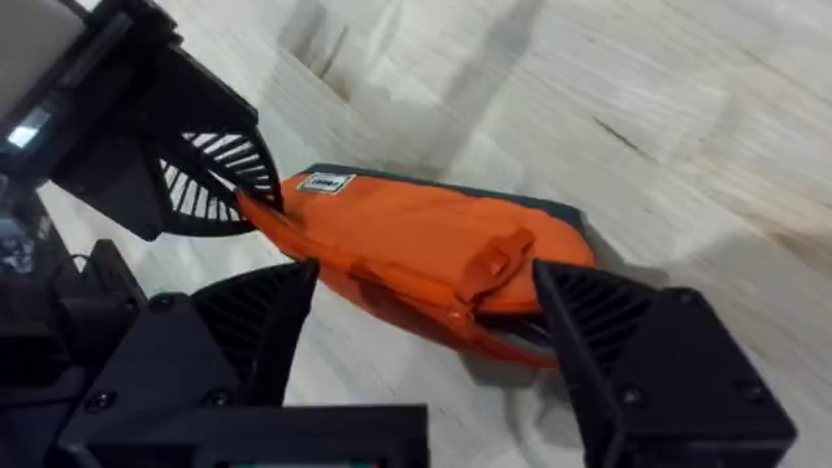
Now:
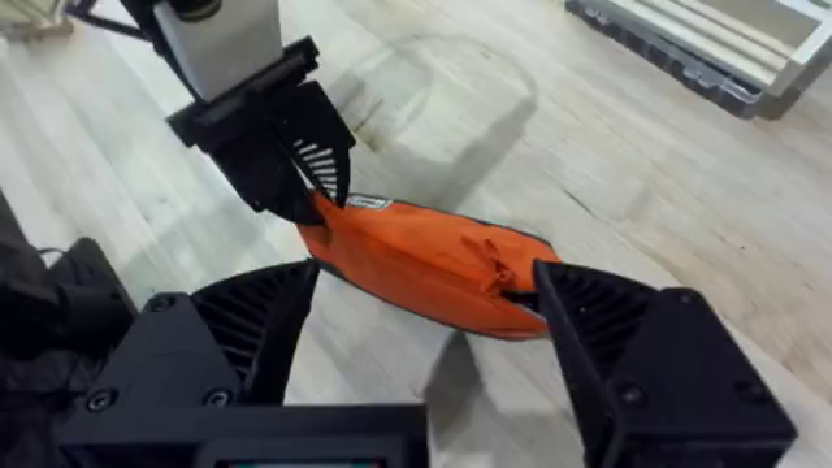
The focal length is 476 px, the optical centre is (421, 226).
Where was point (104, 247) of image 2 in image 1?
[120, 248]
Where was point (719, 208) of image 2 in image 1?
out of view
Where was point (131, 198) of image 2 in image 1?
hidden
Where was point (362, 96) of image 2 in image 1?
[323, 28]
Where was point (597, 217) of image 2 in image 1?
[651, 158]
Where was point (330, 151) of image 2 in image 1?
[232, 140]
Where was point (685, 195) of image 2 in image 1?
[807, 102]
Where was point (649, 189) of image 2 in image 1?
[738, 100]
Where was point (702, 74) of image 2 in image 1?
out of view
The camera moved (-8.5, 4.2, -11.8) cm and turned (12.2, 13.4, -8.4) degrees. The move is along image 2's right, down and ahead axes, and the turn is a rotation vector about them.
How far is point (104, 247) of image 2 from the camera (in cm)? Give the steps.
In image 1: (120, 248)
Lens distortion: small
Without the rotation = (120, 248) rotated by (-12.2, -13.4, 8.4) degrees = (-87, 303)
Shift in x = -87 − 104 = -191 px
Pixels from centre = -87 − 421 = -508 px
Depth = (focal length × move right − pixels from centre × move ahead) / shift = (476 × (-8.5) − (-508) × (-11.8)) / (-191) = (-4046 − 5994.4) / (-191) = -10040.4 / (-191) = 52.6 cm
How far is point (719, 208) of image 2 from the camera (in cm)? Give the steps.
In image 1: out of view, so can't triangulate
Depth ≈ 37.3 cm
